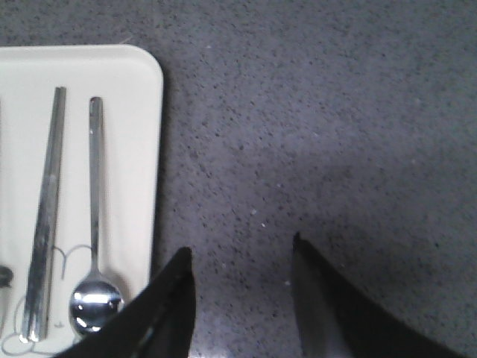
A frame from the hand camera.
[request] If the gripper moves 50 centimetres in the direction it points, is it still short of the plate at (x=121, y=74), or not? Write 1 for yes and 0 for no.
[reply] 0
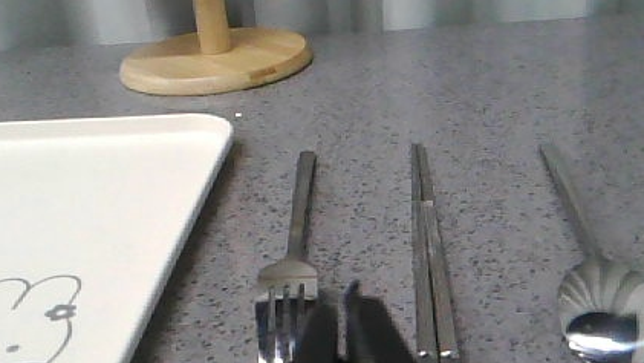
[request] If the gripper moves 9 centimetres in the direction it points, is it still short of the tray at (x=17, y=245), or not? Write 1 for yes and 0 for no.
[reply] 1
